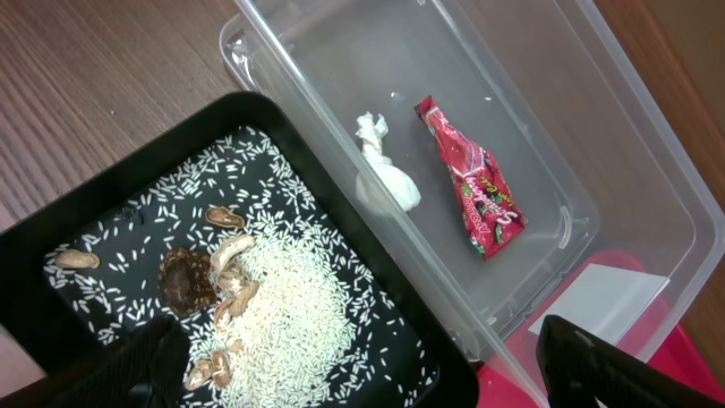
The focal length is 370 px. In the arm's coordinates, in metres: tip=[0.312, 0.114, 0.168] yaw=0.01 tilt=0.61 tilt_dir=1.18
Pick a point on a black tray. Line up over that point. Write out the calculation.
Black tray: at (39, 317)
Spot straight below the gripper: (295, 275)
Offset right in the picture ~ -0.148 m
Offset up in the picture ~ -0.023 m
Picture right, in the arm's axes = (cos(yaw), sin(yaw)) = (cos(0.01), sin(0.01)) = (1.000, 0.010)
Picture up, in the arm's axes = (-sin(yaw), cos(yaw)) = (-0.010, 1.000)
Move = offset right * picture right + offset up * picture up = -0.148 * (1.000, 0.010) + (-0.023) * (-0.010, 1.000) = (-0.148, -0.024) m
New position = tip + move = (0.312, 0.114) + (-0.148, -0.024) = (0.164, 0.090) m
Distance to move = sqrt((-0.148)**2 + (-0.024)**2) = 0.150 m
Lined up to begin with (within 0.02 m)? 0.150 >= 0.02, so no
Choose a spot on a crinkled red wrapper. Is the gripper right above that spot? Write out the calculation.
Crinkled red wrapper: at (494, 220)
Spot straight below the gripper: (295, 275)
Offset right in the picture ~ 0.152 m
Offset up in the picture ~ 0.043 m
Picture right, in the arm's axes = (cos(yaw), sin(yaw)) = (cos(0.01), sin(0.01)) = (1.000, 0.010)
Picture up, in the arm's axes = (-sin(yaw), cos(yaw)) = (-0.010, 1.000)
Move = offset right * picture right + offset up * picture up = 0.152 * (1.000, 0.010) + 0.043 * (-0.010, 1.000) = (0.152, 0.045) m
New position = tip + move = (0.312, 0.114) + (0.152, 0.045) = (0.464, 0.159) m
Distance to move = sqrt(0.152**2 + 0.045**2) = 0.159 m
Lined up (within 0.02 m)? 0.159 >= 0.02, so no
